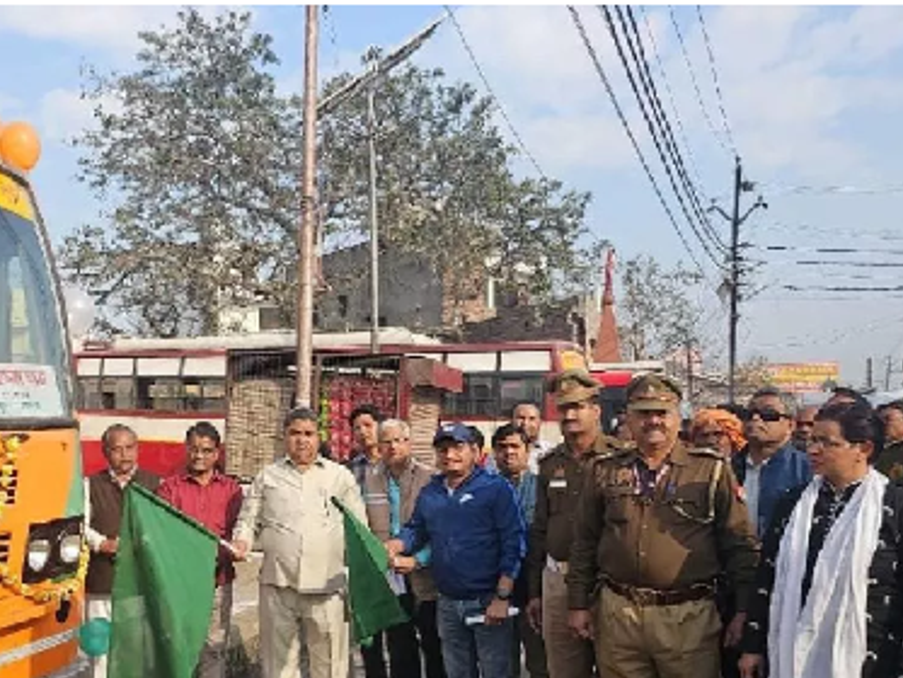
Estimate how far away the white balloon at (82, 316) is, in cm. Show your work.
Opposite edges: (75, 285), (82, 340)
Actual size ≈ 28.6 cm
Size in pixels = √((82 − 75)² + (340 − 285)²) = 55 px
Focal length ≈ 1020 px
Distance from the camera = focal length × actual size / size in pixels = 1020 × 28.6 / 55 = 530.4 cm
